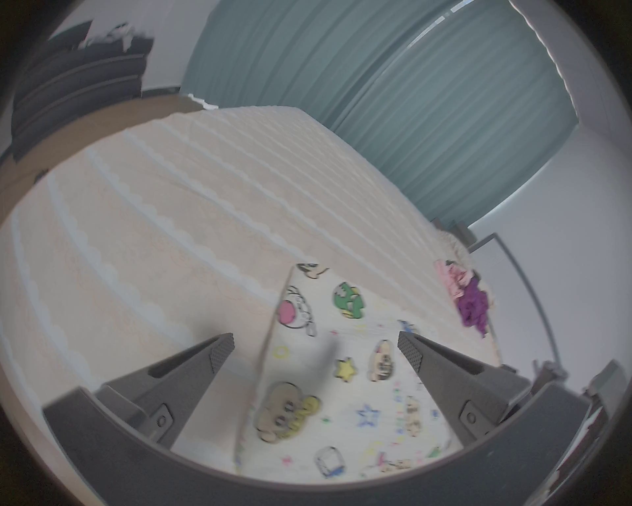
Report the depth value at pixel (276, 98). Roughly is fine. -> About 44in
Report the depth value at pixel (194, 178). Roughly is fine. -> About 8in
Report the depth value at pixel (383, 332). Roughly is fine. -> About 7in
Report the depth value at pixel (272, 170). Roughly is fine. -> About 12in
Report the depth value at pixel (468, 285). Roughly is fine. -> About 23in
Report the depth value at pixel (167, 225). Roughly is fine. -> About 6in
